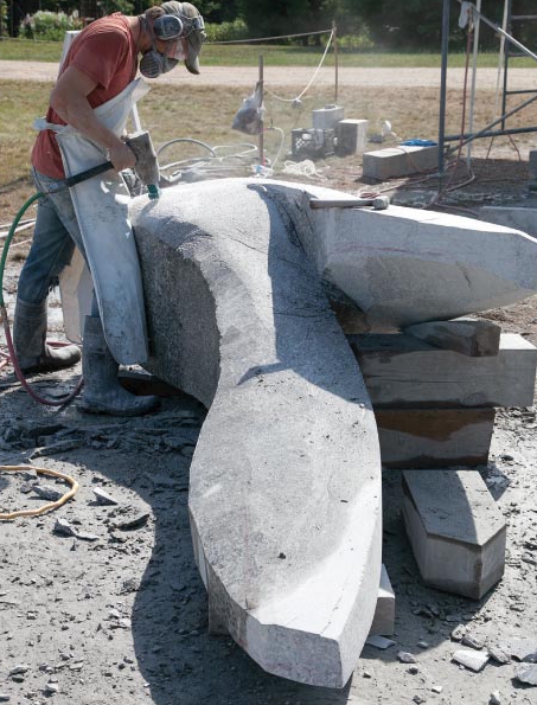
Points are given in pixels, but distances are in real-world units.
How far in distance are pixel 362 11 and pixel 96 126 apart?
2676cm

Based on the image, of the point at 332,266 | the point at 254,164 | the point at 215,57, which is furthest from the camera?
the point at 215,57

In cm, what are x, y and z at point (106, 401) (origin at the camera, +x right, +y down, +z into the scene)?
(-75, 23, 445)

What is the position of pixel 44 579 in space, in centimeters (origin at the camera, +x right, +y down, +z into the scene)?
(-74, 75, 318)

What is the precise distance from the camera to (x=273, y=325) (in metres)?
3.61

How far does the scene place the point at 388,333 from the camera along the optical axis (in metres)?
4.12

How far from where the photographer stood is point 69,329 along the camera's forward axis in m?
5.22

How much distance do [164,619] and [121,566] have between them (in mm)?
333

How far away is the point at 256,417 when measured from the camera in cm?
310

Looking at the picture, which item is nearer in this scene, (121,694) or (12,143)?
(121,694)

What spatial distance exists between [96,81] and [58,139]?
368 millimetres

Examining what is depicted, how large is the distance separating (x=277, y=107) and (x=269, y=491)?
12121 mm

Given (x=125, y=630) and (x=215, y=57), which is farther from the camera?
(x=215, y=57)

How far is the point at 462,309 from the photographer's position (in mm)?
3782

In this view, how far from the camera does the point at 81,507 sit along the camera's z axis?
3.64m

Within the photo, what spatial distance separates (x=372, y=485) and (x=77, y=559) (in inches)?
44.1

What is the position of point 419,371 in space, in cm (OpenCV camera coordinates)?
(60, 8, 384)

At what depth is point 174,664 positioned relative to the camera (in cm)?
278

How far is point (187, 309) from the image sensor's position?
4.13 meters

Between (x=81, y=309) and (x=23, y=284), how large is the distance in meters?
0.35

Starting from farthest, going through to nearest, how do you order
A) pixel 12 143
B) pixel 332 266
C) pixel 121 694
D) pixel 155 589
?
pixel 12 143, pixel 332 266, pixel 155 589, pixel 121 694

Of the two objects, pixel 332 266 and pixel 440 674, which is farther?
pixel 332 266

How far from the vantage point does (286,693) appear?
2.64 meters
